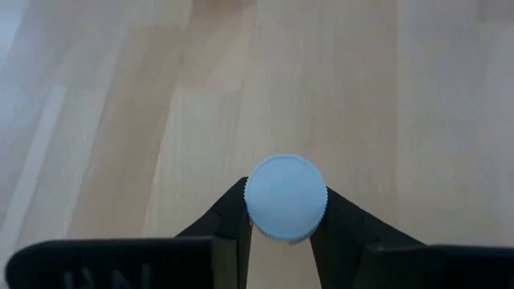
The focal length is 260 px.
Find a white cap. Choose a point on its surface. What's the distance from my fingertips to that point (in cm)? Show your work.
Where the fingertips would meet: pixel (283, 192), depth ~ 11.0 cm
White cap: pixel (286, 195), depth ~ 8.3 cm
Forward = object depth - fingertip depth = 8.3 - 11.0 = -2.7 cm
Right of the fingertips ~ -0.2 cm
Down from the fingertips ~ -0.4 cm
Distance = sqrt(forward**2 + right**2 + down**2) = sqrt((-2.7)**2 + (-0.2)**2 + (-0.4)**2) = 2.7 cm
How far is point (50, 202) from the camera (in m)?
0.166
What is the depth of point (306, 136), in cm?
15.6
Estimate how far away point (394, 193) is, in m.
0.141
